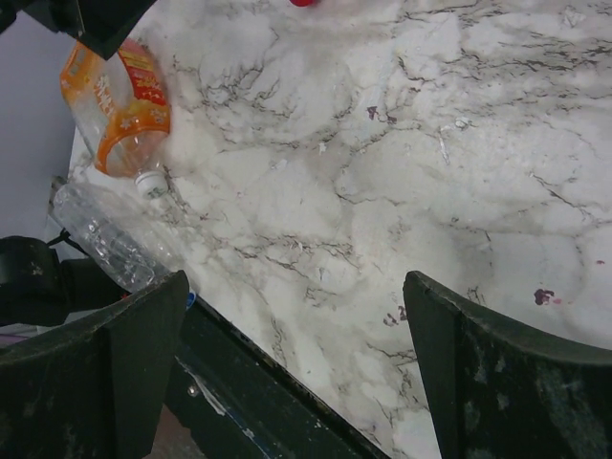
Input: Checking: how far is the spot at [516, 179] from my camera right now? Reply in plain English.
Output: The estimated depth of the spot at [516, 179] from the camera is 20.0 cm.
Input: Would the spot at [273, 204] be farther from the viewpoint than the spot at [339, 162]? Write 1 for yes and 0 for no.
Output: 1
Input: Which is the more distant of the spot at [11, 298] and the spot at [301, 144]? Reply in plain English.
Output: Of the two, the spot at [11, 298] and the spot at [301, 144], the farther is the spot at [11, 298].
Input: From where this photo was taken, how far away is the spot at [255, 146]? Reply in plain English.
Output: The z-distance from the camera to the spot at [255, 146] is 32.6 cm.
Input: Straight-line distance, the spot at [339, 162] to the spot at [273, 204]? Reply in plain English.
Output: Going straight from the spot at [339, 162] to the spot at [273, 204] covers 7.1 cm.
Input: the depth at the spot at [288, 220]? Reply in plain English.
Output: The spot at [288, 220] appears at a camera distance of 30.2 cm.
